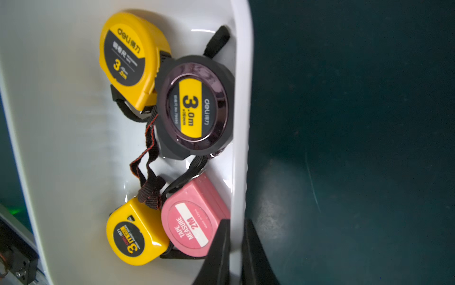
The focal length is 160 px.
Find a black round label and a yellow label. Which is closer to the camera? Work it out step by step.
Black round label: pixel (128, 238), depth ≈ 14.4 cm
Yellow label: pixel (190, 86), depth ≈ 9.9 cm
Comparison: 9.9 < 14.4
Answer: yellow label
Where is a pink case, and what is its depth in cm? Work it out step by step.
Position in the image: (195, 209)
Edges: (169, 238), (222, 200)
Apparent span = √((222 − 169)² + (238 − 200)²) = 65 px
Actual span ≈ 5.3 cm
Distance from the camera = focal length × actual span ÷ apparent span = 160 × 5.3 ÷ 65 = 13.0 cm
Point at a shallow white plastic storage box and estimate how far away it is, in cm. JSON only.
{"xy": [76, 141], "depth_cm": 13.7}
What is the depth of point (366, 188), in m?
0.119
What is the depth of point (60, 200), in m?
0.130
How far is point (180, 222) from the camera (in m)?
0.132
